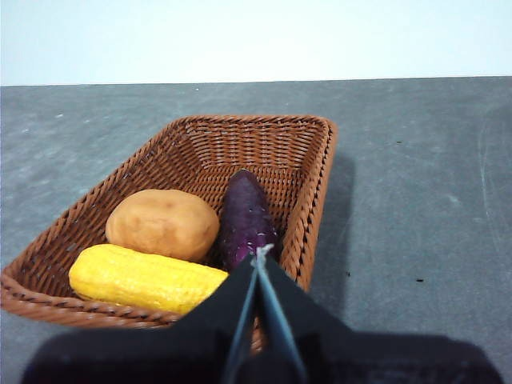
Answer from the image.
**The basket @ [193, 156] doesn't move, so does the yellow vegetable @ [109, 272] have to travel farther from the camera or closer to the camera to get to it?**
Farther.

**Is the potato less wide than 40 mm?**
No.

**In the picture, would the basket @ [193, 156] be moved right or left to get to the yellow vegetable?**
Left.

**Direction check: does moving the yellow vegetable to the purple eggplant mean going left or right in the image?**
Right.

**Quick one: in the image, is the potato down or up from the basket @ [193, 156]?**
Down.

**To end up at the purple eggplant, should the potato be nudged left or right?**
Right.

